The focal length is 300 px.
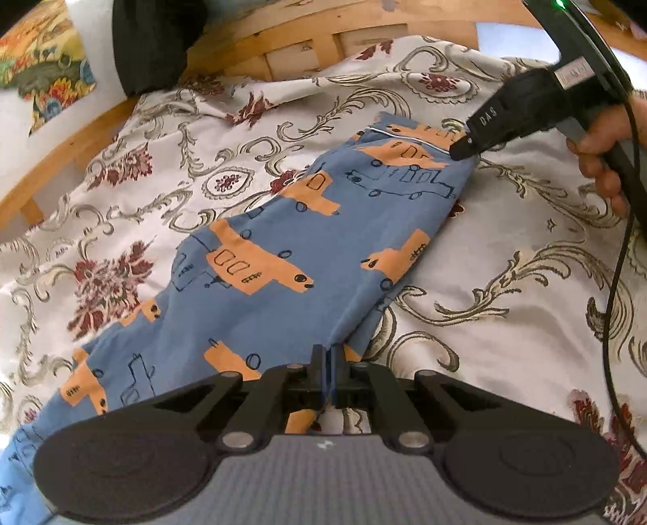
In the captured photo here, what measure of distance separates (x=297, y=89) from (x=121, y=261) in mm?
319

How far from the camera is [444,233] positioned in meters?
0.209

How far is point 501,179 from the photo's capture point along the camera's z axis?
22.3cm

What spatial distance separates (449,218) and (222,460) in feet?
0.715

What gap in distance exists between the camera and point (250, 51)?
1.667 ft

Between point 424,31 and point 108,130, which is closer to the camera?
point 424,31

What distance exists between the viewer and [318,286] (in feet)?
0.658

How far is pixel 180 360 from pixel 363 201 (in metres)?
0.184

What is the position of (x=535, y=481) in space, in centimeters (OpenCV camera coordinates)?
(4.1, 3.9, 3.8)

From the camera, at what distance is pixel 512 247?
0.595 ft

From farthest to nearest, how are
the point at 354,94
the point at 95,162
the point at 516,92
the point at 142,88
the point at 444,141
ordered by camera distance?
the point at 95,162
the point at 142,88
the point at 354,94
the point at 444,141
the point at 516,92

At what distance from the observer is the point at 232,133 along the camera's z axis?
0.414m

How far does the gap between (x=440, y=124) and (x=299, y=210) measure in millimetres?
190

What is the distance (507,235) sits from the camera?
18.9 cm

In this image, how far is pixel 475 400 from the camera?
0.235 feet

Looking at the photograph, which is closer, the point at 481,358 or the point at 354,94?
the point at 481,358

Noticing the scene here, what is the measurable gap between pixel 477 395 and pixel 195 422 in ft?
0.247

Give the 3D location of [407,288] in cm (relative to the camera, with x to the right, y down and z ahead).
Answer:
(5.1, 0.5, 18.7)

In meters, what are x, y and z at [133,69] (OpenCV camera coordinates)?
(-0.411, -0.449, 0.417)

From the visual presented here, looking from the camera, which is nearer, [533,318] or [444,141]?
[533,318]

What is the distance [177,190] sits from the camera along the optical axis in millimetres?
396

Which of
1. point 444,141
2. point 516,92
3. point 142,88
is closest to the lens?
point 516,92
